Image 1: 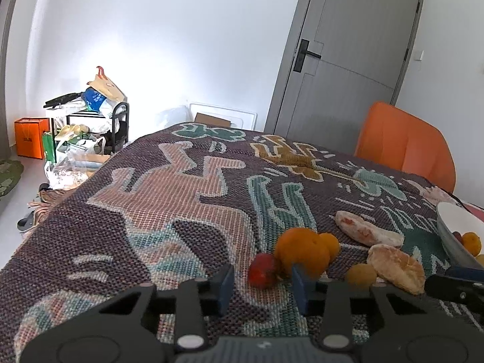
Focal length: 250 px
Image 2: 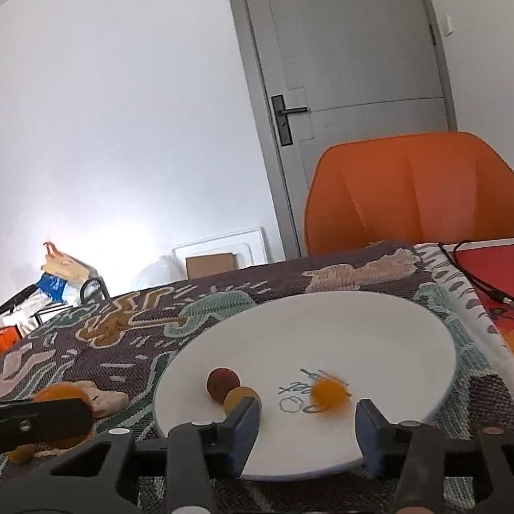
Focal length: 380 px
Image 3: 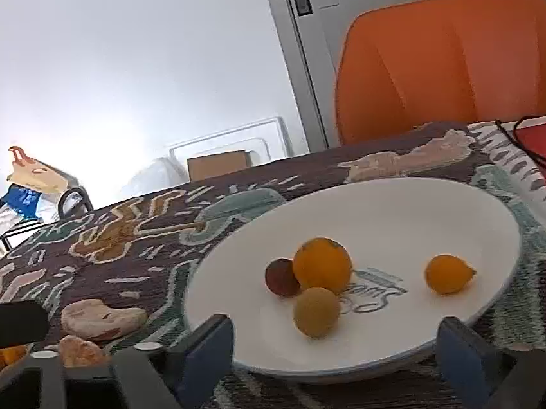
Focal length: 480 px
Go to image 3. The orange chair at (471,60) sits 79.3 cm from the camera.
